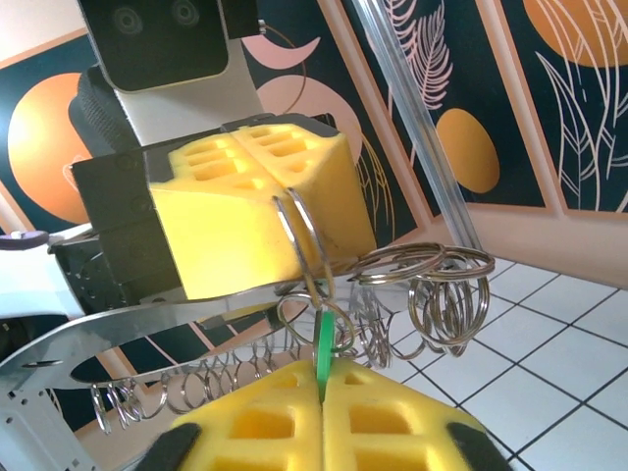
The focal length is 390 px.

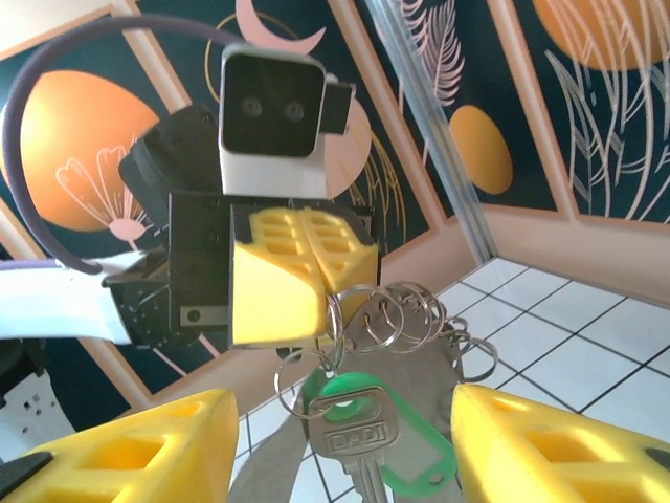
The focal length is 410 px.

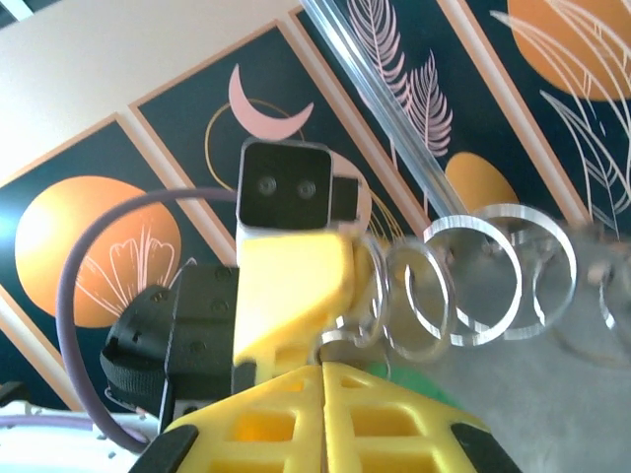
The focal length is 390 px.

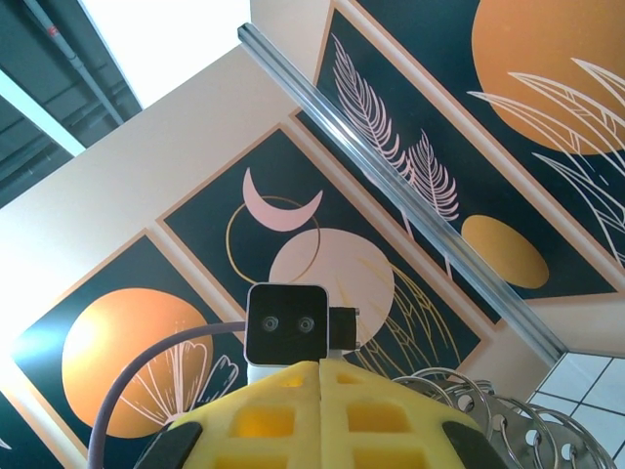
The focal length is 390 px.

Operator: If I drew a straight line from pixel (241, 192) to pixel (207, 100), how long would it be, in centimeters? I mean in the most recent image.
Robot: Roughly 21.4 cm.
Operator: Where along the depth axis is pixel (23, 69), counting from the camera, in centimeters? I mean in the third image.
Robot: Roughly 63.6 cm.
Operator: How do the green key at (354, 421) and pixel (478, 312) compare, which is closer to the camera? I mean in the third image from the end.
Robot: The green key at (354, 421).
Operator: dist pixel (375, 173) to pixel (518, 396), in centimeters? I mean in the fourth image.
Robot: Roughly 53.2 cm.
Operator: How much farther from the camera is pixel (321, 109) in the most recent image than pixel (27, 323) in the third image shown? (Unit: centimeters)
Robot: 17.2 cm.
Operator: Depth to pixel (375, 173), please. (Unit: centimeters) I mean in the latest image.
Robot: Roughly 80.5 cm.
